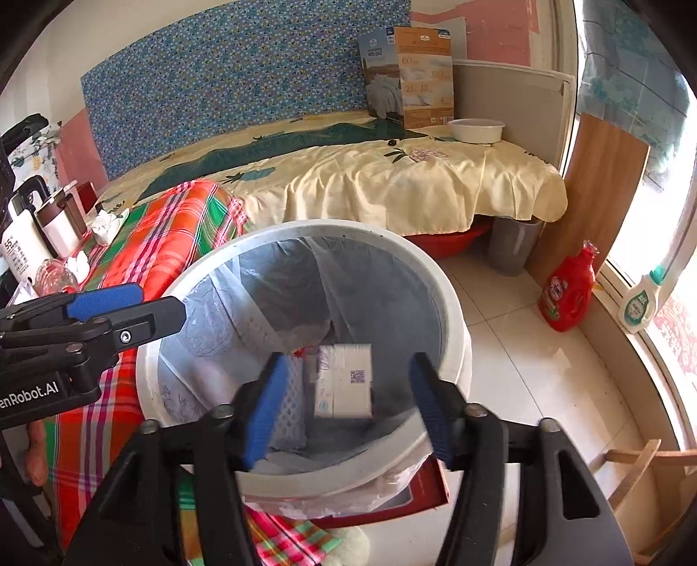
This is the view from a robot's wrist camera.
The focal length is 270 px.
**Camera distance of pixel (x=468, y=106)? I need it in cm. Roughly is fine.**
92 cm.

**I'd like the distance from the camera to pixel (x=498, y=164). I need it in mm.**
596 mm or so.

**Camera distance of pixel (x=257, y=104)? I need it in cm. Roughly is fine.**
Maybe 112 cm.

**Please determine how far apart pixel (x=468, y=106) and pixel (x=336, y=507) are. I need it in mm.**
I'd say 1399 mm.

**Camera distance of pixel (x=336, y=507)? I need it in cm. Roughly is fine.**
14 cm, roughly.

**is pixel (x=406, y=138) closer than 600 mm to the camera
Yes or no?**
No

